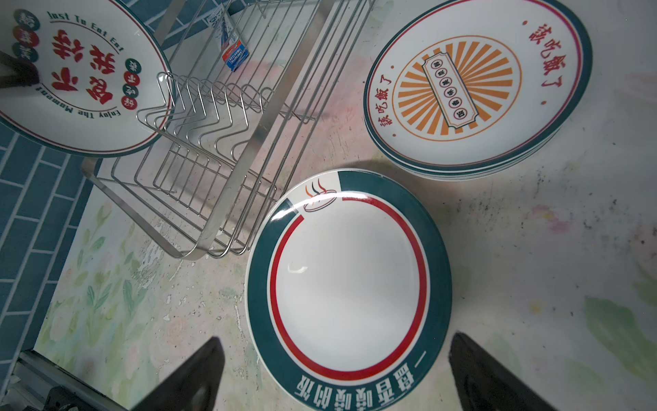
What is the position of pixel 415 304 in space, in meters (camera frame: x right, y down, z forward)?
(0.073, 0.074, 0.207)

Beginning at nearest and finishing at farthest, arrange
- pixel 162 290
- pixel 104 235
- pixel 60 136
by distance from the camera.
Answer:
pixel 60 136 < pixel 162 290 < pixel 104 235

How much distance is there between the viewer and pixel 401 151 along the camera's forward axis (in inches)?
8.71

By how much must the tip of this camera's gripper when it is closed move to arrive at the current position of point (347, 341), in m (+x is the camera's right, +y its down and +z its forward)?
(0.014, 0.063, 0.130)

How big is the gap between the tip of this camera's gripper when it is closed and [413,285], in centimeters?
14.2

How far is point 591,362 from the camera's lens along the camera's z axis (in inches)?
6.42

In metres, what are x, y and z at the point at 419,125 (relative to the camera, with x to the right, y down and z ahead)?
(0.085, -0.084, 0.230)

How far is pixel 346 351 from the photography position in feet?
0.72

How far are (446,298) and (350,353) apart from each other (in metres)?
0.10

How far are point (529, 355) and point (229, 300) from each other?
1.041 feet

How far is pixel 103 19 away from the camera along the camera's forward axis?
11.58 inches

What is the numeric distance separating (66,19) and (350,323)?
466 millimetres

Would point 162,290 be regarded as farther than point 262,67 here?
No

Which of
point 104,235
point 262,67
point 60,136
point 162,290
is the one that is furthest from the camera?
point 104,235

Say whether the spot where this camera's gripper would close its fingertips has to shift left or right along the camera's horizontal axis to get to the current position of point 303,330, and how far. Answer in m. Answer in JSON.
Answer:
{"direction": "left", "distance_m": 0.030}

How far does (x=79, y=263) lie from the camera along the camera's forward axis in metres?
0.51

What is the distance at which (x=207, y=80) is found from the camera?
473mm

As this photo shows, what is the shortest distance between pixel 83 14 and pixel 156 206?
0.26 metres

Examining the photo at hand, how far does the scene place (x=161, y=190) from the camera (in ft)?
1.44

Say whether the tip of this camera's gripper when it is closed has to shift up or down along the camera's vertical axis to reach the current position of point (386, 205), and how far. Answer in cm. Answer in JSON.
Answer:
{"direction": "up", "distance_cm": 5.9}

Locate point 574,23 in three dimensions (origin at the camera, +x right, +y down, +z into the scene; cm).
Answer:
(19.3, -14.6, 18.7)

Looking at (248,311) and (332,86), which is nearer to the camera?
(248,311)

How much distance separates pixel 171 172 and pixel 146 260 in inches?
6.18

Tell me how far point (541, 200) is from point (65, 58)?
0.55 metres

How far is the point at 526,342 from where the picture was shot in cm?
17.9

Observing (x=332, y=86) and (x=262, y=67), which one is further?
(x=262, y=67)

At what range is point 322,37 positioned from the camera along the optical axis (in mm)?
363
